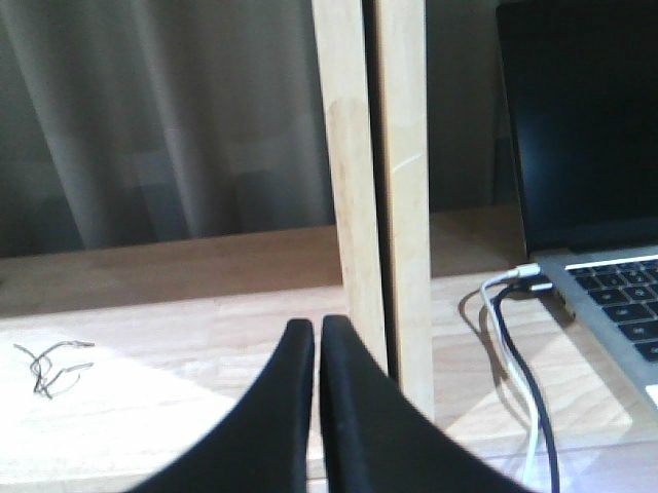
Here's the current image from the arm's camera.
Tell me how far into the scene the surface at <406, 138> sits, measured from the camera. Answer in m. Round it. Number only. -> 0.22
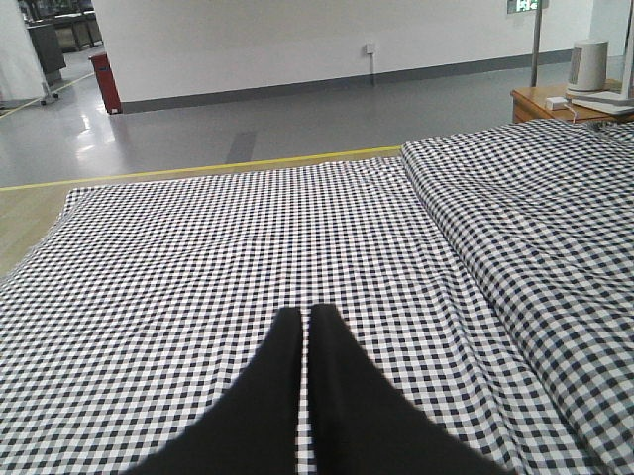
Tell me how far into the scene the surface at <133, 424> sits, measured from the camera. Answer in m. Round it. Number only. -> 0.68
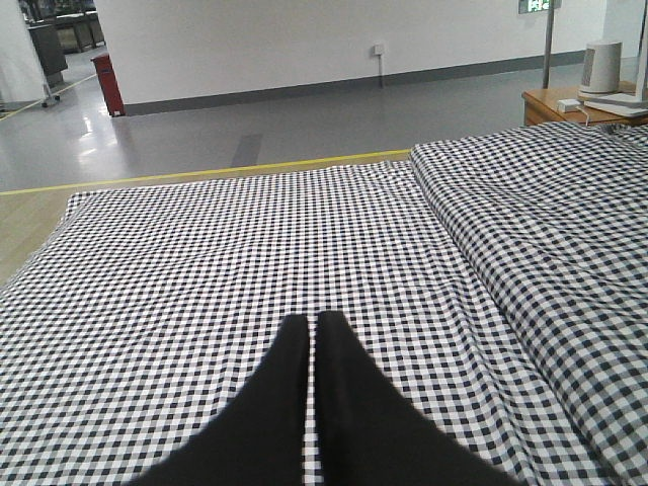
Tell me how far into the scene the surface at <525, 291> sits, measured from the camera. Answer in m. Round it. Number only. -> 0.75
